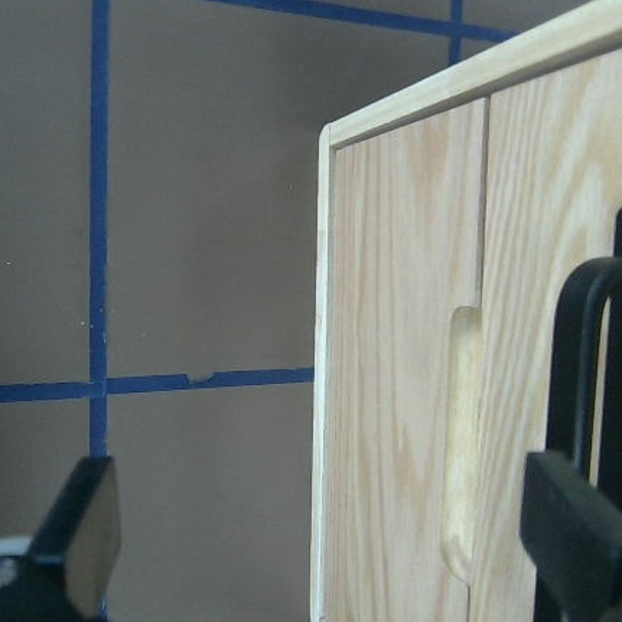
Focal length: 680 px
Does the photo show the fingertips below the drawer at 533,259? Yes.
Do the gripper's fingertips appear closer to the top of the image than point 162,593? Yes.
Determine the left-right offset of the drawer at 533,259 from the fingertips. Right by 8.3 cm.
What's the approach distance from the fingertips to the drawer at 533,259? 10.2 cm.
